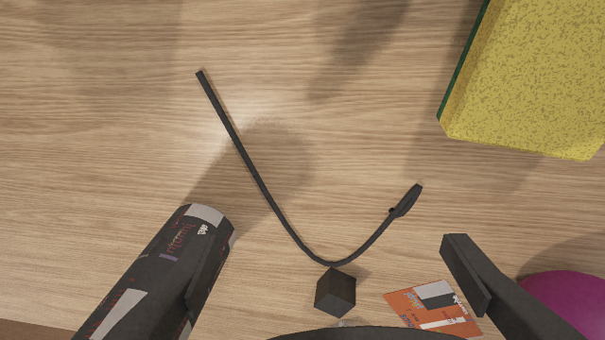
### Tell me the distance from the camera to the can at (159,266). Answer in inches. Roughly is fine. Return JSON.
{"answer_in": 7}

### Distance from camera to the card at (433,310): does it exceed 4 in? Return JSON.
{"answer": true}

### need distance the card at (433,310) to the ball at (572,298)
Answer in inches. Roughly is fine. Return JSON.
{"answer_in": 4}

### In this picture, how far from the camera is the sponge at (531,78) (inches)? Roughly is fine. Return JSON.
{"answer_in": 5}

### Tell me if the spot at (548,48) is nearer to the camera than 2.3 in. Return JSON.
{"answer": false}

